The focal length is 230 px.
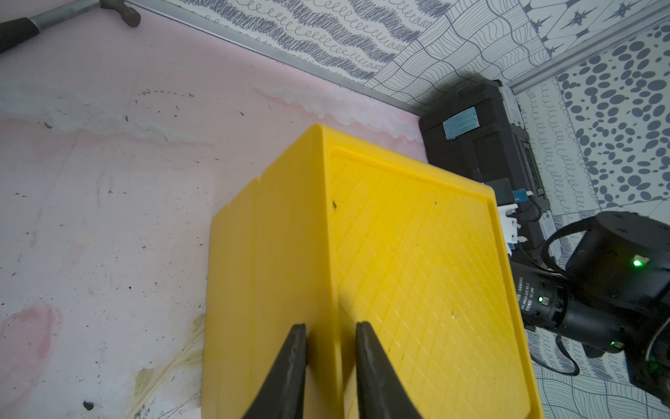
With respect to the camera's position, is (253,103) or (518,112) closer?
(253,103)

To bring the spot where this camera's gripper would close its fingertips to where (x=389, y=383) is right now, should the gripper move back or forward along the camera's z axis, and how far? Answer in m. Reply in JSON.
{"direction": "back", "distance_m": 0.031}

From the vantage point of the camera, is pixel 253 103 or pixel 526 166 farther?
pixel 526 166

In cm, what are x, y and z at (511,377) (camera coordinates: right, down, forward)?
(12.1, 10.8, 15.6)

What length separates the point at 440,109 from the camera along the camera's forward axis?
1.962ft

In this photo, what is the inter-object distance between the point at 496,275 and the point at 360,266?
0.14 meters

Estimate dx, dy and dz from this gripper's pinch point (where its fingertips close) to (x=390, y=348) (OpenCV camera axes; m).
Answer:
(0.026, 0.008, 0.006)

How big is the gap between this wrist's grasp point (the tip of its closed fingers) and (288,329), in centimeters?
2.0

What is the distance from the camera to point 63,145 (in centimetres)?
21.5

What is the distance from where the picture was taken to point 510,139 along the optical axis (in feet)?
1.65

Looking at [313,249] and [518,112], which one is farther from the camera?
[518,112]

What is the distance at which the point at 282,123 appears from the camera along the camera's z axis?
366 mm

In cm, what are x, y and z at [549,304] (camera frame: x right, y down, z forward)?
(24.0, 10.1, 25.7)

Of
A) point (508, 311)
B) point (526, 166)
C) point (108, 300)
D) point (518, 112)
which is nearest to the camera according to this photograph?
point (508, 311)

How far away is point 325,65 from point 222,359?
0.45 metres

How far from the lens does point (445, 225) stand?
150 mm

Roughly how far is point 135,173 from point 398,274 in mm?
274

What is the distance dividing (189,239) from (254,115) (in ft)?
0.60

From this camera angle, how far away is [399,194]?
0.13 meters

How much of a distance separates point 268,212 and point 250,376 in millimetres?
86

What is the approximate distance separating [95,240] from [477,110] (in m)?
0.69

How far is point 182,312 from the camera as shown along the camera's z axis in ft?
0.78

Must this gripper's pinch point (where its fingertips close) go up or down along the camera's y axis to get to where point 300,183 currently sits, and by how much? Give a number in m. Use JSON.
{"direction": "up", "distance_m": 0.060}

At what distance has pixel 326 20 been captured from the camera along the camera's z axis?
36.1 centimetres

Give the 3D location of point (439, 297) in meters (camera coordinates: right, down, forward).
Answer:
(0.061, 0.048, 0.131)

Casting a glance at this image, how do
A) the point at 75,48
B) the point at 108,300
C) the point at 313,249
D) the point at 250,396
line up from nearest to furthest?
the point at 313,249 < the point at 250,396 < the point at 108,300 < the point at 75,48

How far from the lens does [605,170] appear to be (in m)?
0.55
